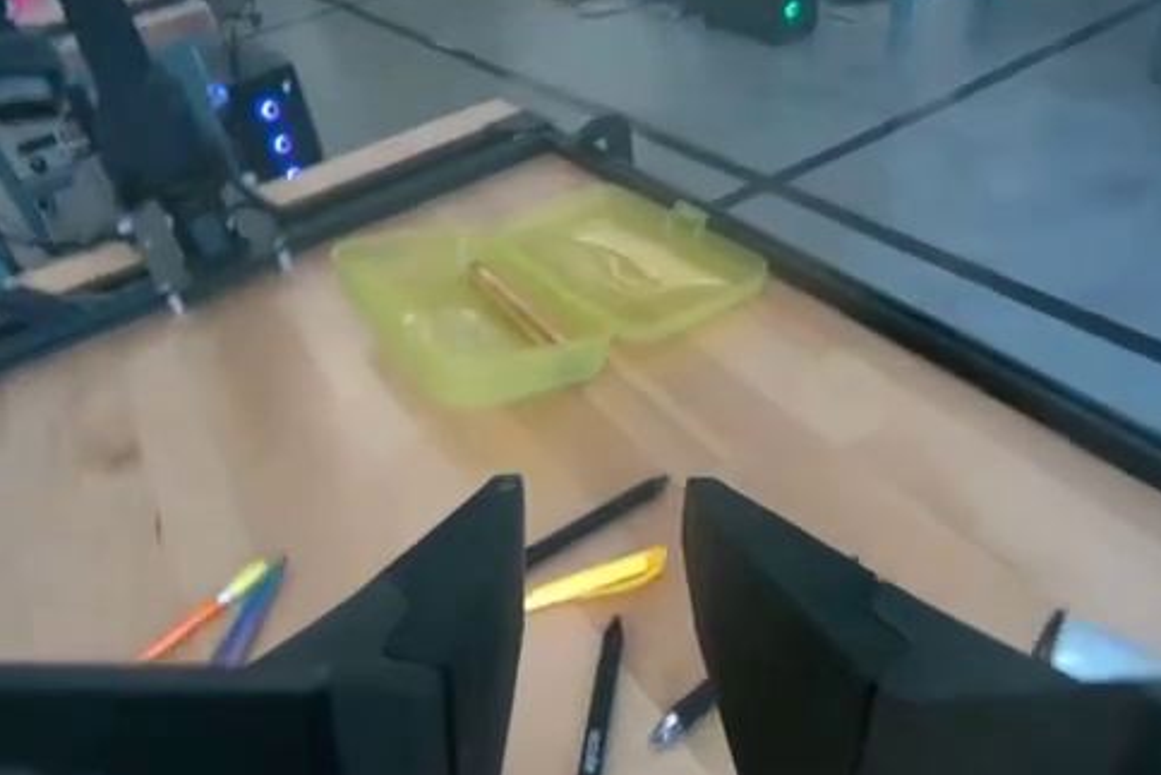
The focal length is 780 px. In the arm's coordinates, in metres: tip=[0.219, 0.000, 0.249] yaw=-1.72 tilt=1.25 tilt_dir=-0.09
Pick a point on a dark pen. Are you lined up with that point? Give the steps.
Dark pen: at (605, 692)
Spot straight below the gripper: below the picture
Gap right in the picture: about -0.025 m
Gap up in the picture: about 0.127 m
Picture right, in the arm's axes = (cos(yaw), sin(yaw)) = (cos(-1.72), sin(-1.72)) = (-0.149, -0.989)
Picture up, in the arm's axes = (-sin(yaw), cos(yaw)) = (0.989, -0.149)
Move = gap right * picture right + gap up * picture up = -0.025 * (-0.149, -0.989) + 0.127 * (0.989, -0.149) = (0.129, 0.006) m
Goal = tip + move = (0.219, 0.000) + (0.129, 0.006) = (0.348, 0.006) m
Distance to move = sqrt(0.129^2 + 0.006^2) = 0.129 m
Lined up (within 0.02 m)? 0.129 >= 0.02, so no
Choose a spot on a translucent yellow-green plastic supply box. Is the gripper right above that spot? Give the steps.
Translucent yellow-green plastic supply box: at (471, 375)
Spot straight below the gripper: below the picture
Gap right in the picture: about -0.087 m
Gap up in the picture: about 0.311 m
Picture right, in the arm's axes = (cos(yaw), sin(yaw)) = (cos(-1.72), sin(-1.72)) = (-0.149, -0.989)
Picture up, in the arm's axes = (-sin(yaw), cos(yaw)) = (0.989, -0.149)
Move = gap right * picture right + gap up * picture up = -0.087 * (-0.149, -0.989) + 0.311 * (0.989, -0.149) = (0.321, 0.040) m
Goal = tip + move = (0.219, 0.000) + (0.321, 0.040) = (0.540, 0.040) m
Distance to move = sqrt(0.321^2 + 0.040^2) = 0.323 m
Lined up (within 0.02 m)? 0.323 >= 0.02, so no
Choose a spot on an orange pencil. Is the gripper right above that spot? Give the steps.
Orange pencil: at (253, 572)
Spot straight below the gripper: below the picture
Gap right in the picture: about -0.227 m
Gap up in the picture: about 0.219 m
Picture right, in the arm's axes = (cos(yaw), sin(yaw)) = (cos(-1.72), sin(-1.72)) = (-0.149, -0.989)
Picture up, in the arm's axes = (-sin(yaw), cos(yaw)) = (0.989, -0.149)
Move = gap right * picture right + gap up * picture up = -0.227 * (-0.149, -0.989) + 0.219 * (0.989, -0.149) = (0.250, 0.192) m
Goal = tip + move = (0.219, 0.000) + (0.250, 0.192) = (0.469, 0.192) m
Distance to move = sqrt(0.250^2 + 0.192^2) = 0.315 m
Lined up (within 0.02 m)? 0.315 >= 0.02, so no
